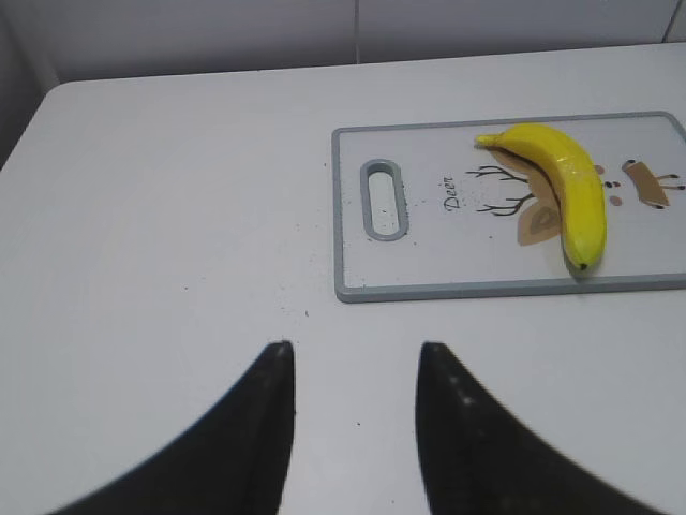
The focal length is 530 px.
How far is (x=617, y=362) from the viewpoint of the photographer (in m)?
0.38

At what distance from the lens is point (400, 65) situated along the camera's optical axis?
66.2 cm

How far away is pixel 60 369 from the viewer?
1.294ft

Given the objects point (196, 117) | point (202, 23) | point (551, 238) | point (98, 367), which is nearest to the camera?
point (98, 367)

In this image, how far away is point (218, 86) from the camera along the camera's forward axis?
64.5 cm

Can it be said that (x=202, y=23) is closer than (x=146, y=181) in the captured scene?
No

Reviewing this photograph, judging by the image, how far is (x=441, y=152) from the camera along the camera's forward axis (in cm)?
53.8

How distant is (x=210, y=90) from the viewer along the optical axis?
0.64 m

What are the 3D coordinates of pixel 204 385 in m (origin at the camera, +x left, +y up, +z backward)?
(0.100, -0.105, -0.381)

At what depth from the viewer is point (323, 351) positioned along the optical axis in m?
0.40

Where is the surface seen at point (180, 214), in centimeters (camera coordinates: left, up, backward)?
(15.3, 2.4, -49.9)

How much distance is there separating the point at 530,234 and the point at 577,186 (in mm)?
56

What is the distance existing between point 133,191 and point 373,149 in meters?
0.24

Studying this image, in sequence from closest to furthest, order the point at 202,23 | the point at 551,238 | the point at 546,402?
1. the point at 546,402
2. the point at 551,238
3. the point at 202,23

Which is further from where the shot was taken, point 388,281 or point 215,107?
point 215,107

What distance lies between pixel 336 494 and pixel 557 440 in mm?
148

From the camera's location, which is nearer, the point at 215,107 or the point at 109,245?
the point at 109,245

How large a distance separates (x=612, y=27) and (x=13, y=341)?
742 mm

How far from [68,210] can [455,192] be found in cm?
36.9

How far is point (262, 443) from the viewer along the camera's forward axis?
0.288 ft

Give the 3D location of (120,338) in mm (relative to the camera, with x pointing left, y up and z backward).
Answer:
(172, -77, -410)

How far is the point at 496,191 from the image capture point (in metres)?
0.50

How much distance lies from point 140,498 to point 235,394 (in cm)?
3.0
